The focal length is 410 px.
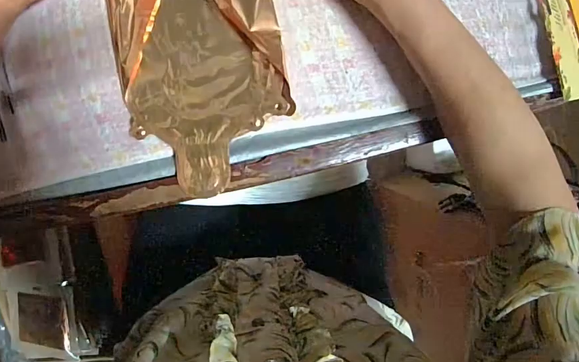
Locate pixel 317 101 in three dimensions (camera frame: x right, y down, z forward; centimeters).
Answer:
(2.3, -6.1, 31.9)

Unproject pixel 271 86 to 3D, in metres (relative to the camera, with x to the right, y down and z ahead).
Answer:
(-0.012, -0.071, 0.308)

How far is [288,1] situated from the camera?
0.31m

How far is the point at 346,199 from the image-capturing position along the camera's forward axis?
3.169 ft

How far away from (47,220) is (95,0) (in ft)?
0.61

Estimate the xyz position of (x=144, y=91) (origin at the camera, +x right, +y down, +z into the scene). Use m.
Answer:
(-0.108, -0.067, 0.292)

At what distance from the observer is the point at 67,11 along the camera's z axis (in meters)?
0.28

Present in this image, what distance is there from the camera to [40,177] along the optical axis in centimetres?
28.5

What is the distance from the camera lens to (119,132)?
0.964ft

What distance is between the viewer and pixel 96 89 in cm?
28.7

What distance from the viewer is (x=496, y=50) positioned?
13.36 inches

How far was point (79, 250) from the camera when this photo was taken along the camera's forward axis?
0.70 metres

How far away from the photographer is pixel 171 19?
0.29 meters
